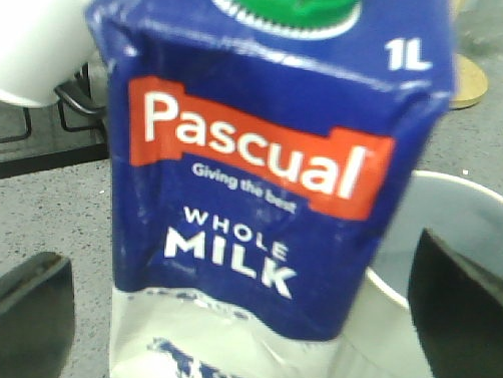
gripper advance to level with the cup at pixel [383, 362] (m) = 0.055
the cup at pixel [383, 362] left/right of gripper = right
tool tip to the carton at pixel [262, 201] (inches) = 1.2
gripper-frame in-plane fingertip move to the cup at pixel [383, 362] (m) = right: 0.056, then down: 0.064
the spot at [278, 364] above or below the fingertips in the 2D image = below
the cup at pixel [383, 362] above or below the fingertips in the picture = below
